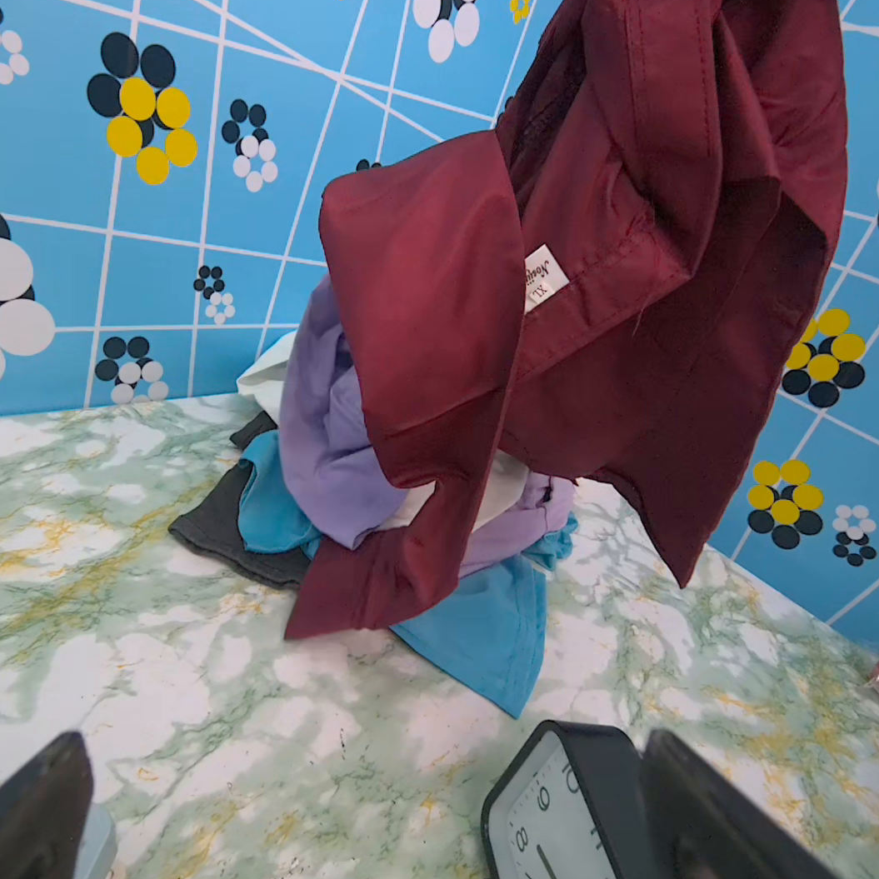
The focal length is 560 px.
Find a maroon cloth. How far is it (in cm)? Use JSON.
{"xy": [662, 159], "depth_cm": 23.5}
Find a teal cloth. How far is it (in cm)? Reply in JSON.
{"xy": [479, 635], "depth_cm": 45.2}
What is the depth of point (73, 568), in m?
0.42
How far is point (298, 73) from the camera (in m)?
0.60
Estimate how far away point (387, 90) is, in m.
0.67
